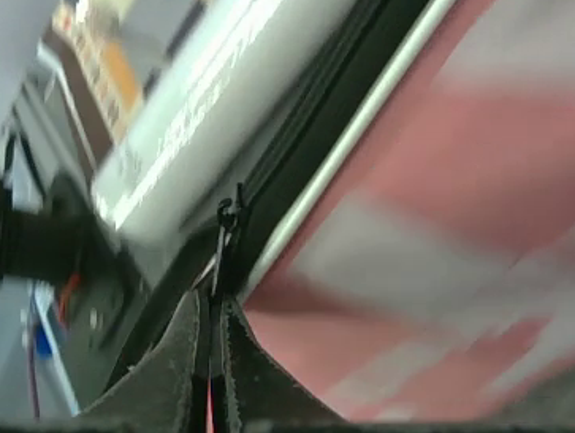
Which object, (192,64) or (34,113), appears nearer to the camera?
(192,64)

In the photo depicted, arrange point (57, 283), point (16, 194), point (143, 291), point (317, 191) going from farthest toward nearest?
point (16, 194) > point (57, 283) > point (143, 291) > point (317, 191)

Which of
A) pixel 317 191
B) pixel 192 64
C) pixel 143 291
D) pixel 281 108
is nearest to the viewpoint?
pixel 317 191

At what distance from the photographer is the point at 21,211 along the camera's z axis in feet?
1.519

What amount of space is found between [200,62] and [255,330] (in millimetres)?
230

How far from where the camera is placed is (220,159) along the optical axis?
1.247 feet

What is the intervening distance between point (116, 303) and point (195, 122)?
168 mm

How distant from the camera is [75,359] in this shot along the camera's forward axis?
48.5 cm

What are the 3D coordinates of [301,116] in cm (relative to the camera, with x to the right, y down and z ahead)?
(0.3, -1.9, 12.1)

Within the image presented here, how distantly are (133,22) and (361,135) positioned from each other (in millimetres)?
477

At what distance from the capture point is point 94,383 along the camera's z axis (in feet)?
1.497

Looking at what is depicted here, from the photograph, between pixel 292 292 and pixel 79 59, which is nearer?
pixel 292 292

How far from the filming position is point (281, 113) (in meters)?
0.374

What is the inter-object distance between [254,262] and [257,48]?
0.224 metres

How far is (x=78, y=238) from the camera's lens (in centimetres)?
49.7

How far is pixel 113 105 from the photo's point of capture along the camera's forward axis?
540 mm

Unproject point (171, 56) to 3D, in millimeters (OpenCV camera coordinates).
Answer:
(-92, -126, 483)

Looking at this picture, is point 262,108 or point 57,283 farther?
point 57,283

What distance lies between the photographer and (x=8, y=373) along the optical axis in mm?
576

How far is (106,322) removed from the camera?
1.482 feet

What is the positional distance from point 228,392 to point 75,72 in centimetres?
59.4

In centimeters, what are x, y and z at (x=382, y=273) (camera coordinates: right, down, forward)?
(2.2, 1.3, 14.8)

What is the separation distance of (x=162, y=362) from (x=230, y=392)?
16mm
